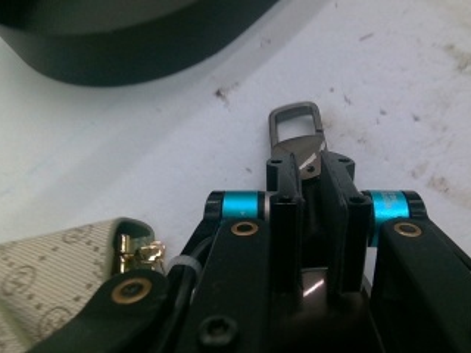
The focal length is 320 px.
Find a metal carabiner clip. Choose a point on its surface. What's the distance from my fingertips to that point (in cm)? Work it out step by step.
Where the fingertips would meet: at (307, 197), depth ≈ 11.4 cm
Metal carabiner clip: at (306, 146), depth ≈ 11.5 cm
Ahead = object depth - fingertip depth = 11.5 - 11.4 = 0.1 cm
Right of the fingertips ≈ 0.0 cm
Down from the fingertips ≈ -1.8 cm
Straight-line distance = sqrt(ahead^2 + right^2 + down^2) = sqrt(0.1^2 + 0.0^2 + (-1.8)^2) = 1.8 cm
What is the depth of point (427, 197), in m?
0.122
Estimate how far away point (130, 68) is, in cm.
14.8
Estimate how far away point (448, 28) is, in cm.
16.4
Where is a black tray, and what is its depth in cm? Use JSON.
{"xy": [91, 41], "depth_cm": 13.3}
